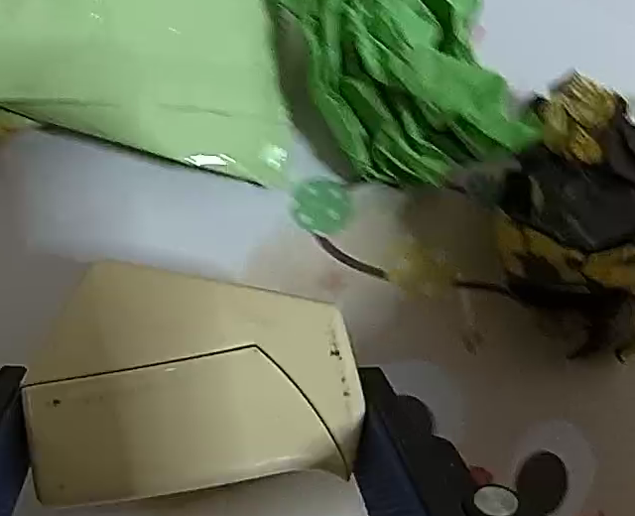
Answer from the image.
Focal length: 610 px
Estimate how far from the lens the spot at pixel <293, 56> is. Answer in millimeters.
176 mm.

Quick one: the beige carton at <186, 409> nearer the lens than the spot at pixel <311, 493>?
Yes.

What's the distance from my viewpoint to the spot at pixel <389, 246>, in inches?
6.6 in.

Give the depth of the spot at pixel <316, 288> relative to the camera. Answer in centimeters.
15.9 cm.

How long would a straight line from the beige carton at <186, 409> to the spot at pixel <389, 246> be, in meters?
0.084 m.

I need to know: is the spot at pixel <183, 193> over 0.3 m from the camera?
No.

